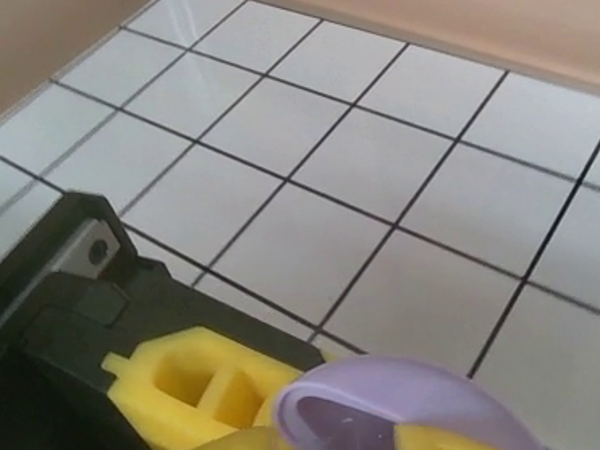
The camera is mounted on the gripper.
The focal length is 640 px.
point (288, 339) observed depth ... 12.3 centimeters.
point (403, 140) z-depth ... 52.3 centimeters.
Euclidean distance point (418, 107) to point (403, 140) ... 4.1 centimeters.
